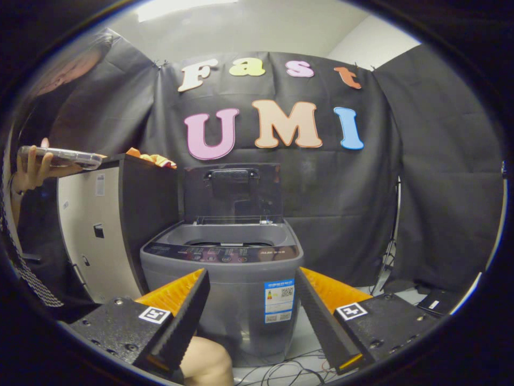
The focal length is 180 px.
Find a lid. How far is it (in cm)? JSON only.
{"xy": [232, 191], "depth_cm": 58.5}
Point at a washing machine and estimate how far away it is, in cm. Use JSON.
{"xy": [235, 239], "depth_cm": 56.6}
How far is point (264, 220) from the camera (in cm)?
59.4
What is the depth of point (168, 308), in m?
0.074
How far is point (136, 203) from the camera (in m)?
0.355
